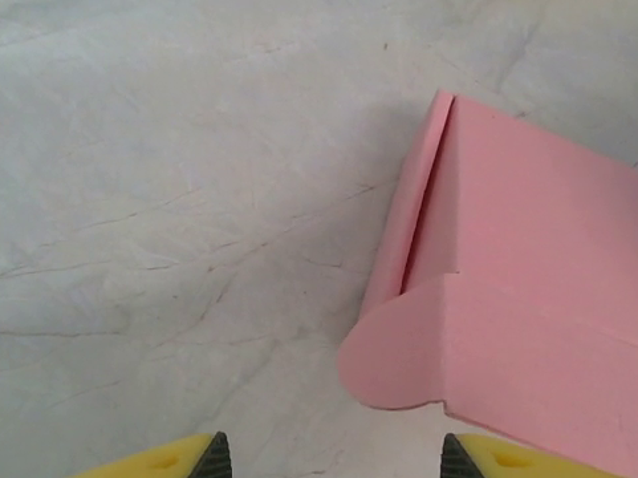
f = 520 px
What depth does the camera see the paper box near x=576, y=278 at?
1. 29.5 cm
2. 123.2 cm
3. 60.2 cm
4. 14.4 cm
4
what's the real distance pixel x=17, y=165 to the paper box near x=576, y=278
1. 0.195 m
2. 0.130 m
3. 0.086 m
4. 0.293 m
1
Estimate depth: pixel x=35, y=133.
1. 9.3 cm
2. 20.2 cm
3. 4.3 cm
2
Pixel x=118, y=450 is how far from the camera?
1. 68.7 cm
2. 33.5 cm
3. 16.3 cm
3
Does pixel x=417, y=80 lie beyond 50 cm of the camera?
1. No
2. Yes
1
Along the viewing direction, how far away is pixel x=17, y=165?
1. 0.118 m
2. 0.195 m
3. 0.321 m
2
